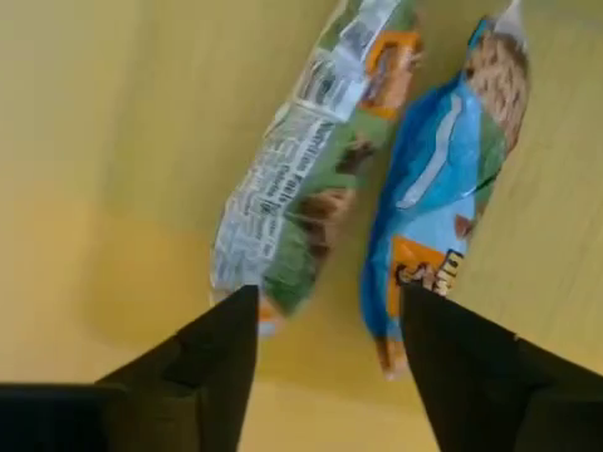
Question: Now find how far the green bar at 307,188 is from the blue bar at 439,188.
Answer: Best guess: 4.3 cm.

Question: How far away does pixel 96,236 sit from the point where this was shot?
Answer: Roughly 16.0 cm.

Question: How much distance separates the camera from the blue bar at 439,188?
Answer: That's 13.1 cm.

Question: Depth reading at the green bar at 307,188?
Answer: That's 12.1 cm.

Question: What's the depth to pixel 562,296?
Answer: Around 19.7 cm.

